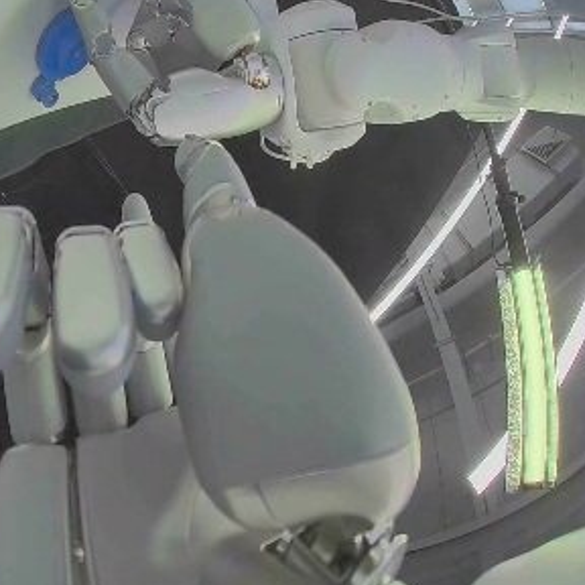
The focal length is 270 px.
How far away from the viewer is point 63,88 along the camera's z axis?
0.173m

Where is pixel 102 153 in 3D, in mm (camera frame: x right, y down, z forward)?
(-663, -390, 749)

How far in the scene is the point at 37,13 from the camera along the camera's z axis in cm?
8.5

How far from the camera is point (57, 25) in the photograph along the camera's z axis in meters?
0.105

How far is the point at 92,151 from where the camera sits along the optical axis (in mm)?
705

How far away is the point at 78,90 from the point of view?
0.196 m

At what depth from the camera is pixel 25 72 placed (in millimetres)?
111

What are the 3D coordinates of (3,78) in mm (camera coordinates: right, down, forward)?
(-205, -122, 93)

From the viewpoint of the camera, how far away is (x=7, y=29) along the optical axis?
7.1 cm

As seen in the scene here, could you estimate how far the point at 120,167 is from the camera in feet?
2.541

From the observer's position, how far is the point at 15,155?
6.63 inches
